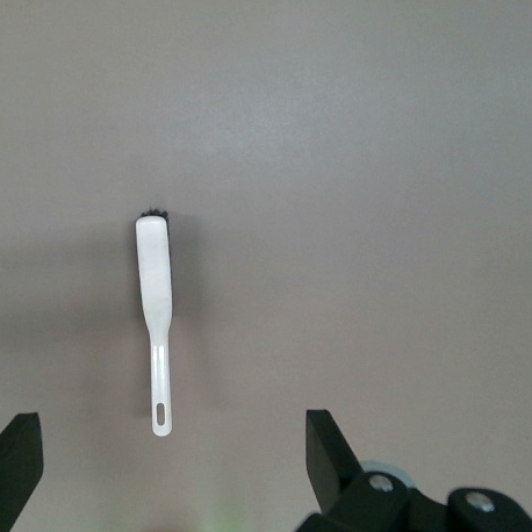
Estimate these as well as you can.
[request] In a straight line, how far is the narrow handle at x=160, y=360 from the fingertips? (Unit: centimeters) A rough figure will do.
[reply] ~45 cm.
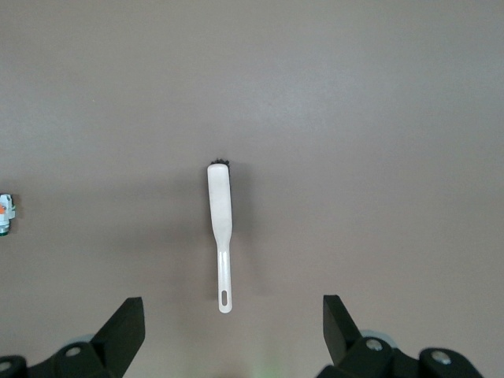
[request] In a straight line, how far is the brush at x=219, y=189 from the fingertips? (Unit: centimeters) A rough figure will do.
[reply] ~40 cm.
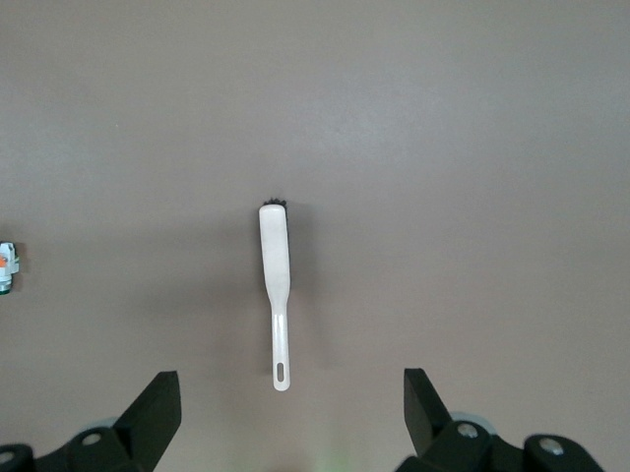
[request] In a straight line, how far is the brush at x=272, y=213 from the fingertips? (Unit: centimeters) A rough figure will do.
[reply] ~40 cm.
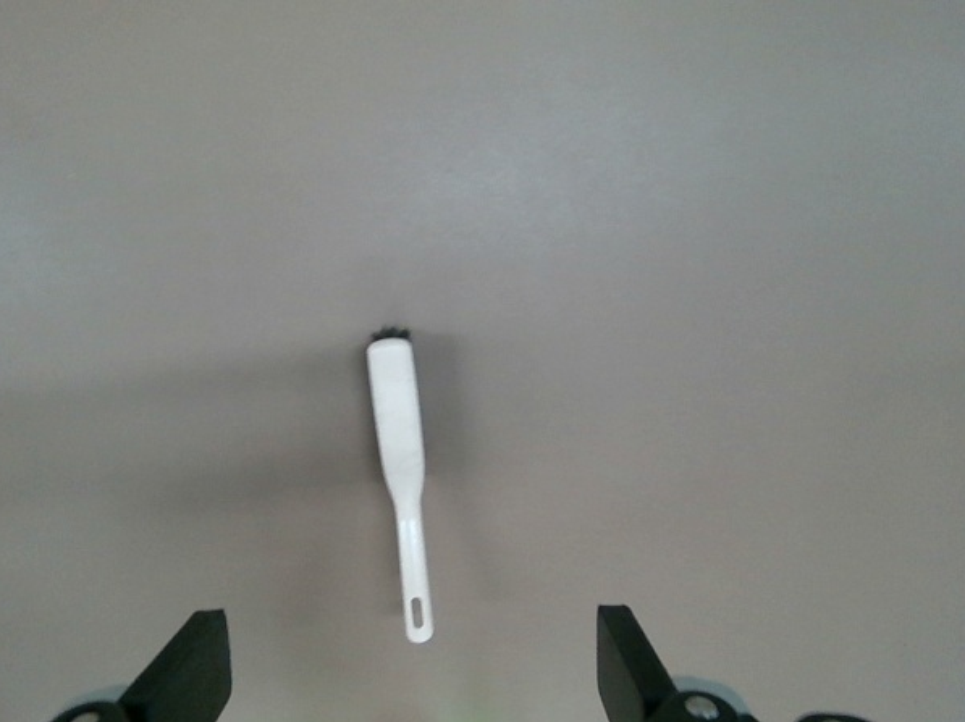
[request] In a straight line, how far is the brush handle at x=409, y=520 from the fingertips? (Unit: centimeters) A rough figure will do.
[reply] ~42 cm.
